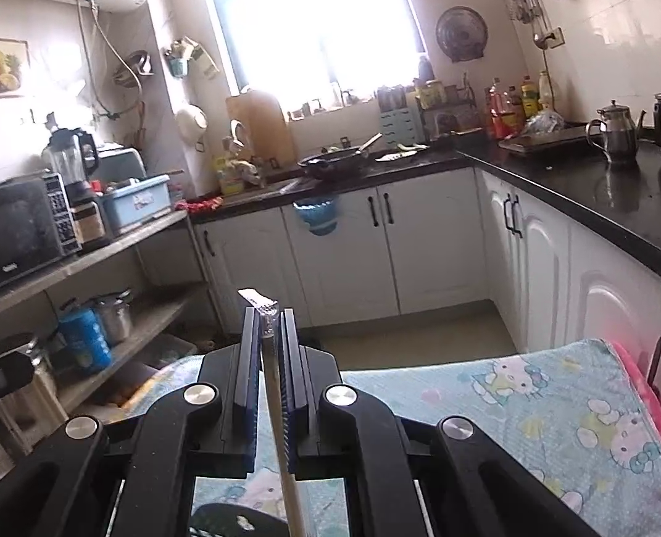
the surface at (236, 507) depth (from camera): 201 mm.
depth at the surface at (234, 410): 76 mm.
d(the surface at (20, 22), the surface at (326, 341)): 2060 mm.
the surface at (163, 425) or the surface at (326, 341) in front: The surface at (163, 425).
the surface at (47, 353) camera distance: 1051 mm.
